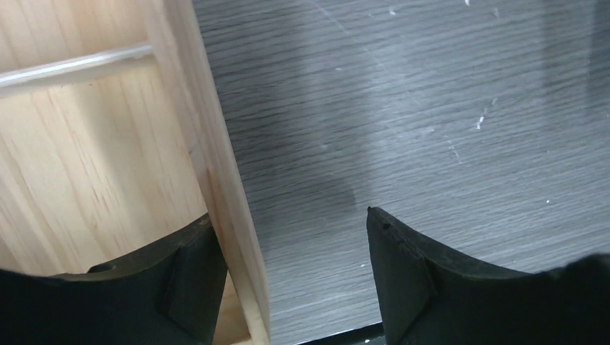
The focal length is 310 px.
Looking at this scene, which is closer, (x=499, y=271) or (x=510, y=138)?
(x=499, y=271)

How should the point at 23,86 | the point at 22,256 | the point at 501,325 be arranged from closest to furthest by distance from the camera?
1. the point at 501,325
2. the point at 23,86
3. the point at 22,256

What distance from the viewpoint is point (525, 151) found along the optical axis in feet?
0.55

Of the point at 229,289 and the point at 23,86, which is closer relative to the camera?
the point at 23,86

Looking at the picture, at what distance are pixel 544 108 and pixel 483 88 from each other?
0.04 meters

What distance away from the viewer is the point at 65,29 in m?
0.12

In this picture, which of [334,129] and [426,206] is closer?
[334,129]

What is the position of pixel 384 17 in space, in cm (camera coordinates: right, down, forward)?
(3.4, -6.8, 13.3)

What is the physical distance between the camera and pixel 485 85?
0.493 ft

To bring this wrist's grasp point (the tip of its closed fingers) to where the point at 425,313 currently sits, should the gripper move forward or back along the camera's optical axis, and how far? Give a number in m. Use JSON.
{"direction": "back", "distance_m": 0.072}

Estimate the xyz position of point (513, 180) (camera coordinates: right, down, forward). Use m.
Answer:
(0.117, 0.003, 0.171)

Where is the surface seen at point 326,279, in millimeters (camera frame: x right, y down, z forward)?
(13, 60, 177)

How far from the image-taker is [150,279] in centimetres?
6.9

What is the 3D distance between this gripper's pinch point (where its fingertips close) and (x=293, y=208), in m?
0.01

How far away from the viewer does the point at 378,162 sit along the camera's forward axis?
0.513ft

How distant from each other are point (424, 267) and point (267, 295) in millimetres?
112

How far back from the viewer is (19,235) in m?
0.14

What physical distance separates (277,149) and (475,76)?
0.332 feet

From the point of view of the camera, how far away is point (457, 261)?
3.04 inches

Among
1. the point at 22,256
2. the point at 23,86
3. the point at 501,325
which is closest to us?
the point at 501,325

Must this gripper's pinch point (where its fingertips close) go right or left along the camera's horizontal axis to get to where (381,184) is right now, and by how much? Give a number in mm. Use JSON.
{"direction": "right", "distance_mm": 42}

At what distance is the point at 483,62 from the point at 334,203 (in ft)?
0.32

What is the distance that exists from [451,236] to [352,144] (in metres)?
0.08

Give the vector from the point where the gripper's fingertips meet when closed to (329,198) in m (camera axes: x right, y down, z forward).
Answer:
(0.015, -0.005, 0.010)

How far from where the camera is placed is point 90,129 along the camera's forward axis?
13.1 cm

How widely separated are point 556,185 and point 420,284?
5.94 inches

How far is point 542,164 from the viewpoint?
0.17m
